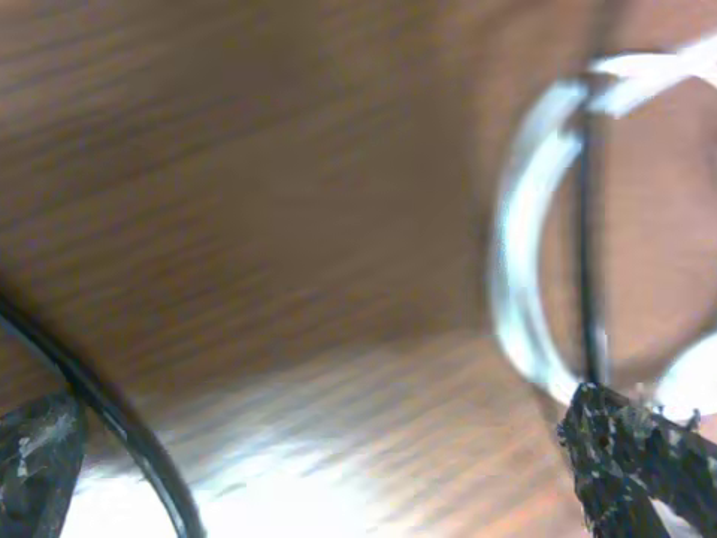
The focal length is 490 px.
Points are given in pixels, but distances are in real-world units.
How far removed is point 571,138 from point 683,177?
0.040 metres

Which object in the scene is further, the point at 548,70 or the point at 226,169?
the point at 548,70

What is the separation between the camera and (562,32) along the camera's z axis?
4.87 inches

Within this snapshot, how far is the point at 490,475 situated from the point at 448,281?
54 mm

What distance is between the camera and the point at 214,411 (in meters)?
0.103

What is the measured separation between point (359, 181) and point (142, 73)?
0.163 ft

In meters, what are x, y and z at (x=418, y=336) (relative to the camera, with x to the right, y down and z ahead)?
(0.014, 0.016, 0.118)

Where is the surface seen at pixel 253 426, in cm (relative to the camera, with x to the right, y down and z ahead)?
(-2.3, 3.5, 10.6)

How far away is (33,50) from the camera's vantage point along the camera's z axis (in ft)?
0.275

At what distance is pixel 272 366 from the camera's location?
10.6 cm

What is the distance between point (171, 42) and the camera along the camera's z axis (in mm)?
92

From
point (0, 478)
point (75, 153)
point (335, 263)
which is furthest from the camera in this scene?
point (335, 263)

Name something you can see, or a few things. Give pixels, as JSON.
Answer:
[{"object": "black cable", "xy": [21, 329]}, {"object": "white cable coil", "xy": [519, 241]}]

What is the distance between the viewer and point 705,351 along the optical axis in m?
0.153

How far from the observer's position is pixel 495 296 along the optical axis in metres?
0.125

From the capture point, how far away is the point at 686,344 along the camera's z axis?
0.491ft

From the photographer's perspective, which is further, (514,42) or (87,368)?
(514,42)

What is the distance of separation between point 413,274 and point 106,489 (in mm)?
81
